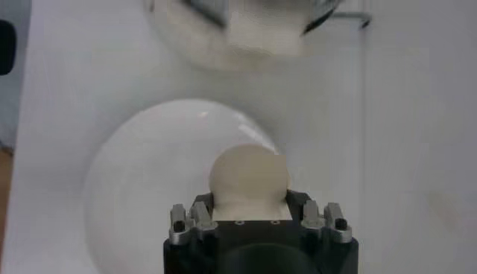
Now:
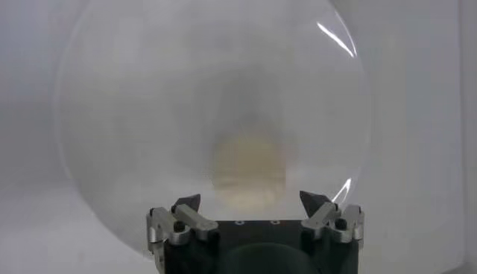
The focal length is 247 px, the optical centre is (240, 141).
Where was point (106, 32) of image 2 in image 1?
[124, 144]
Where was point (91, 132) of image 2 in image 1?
[101, 205]
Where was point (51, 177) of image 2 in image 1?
[67, 230]
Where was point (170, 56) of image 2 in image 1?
[160, 160]
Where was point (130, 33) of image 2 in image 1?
[138, 145]
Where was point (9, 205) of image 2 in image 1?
[35, 247]
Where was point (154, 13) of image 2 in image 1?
[155, 134]
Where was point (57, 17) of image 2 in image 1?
[95, 130]
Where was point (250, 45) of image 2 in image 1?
[214, 156]
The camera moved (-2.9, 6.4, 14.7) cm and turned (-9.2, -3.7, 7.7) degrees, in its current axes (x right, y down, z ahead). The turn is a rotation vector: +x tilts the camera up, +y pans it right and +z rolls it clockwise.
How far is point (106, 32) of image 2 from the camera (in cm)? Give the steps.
Match in image 1: (124, 144)
Lens distortion: small
With the camera's turn undone = (124, 144) rotated by (9.2, 3.7, -7.7) degrees = (141, 119)
Disparity in y = 119 − 32 = 87 px
Pixels from centre = 119 − 141 = -22 px
Depth = (focal length × move down − pixels from centre × move ahead) ÷ disparity = (247 × 6.4 − (-22) × 14.7) ÷ 87 = (1580.8 − (-323.4)) ÷ 87 = 1904.2 ÷ 87 = 21.9 cm
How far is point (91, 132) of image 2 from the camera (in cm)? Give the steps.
Match in image 1: (101, 205)
Lens distortion: small
With the camera's turn undone = (101, 205) rotated by (9.2, 3.7, -7.7) degrees = (132, 178)
Disparity in y = 178 − 132 = 46 px
Pixels from centre = 178 − 141 = 37 px
Depth = (focal length × move down − pixels from centre × move ahead) ÷ disparity = (247 × 6.4 − 37 × 14.7) ÷ 46 = (1580.8 − 543.9) ÷ 46 = 1036.9 ÷ 46 = 22.5 cm
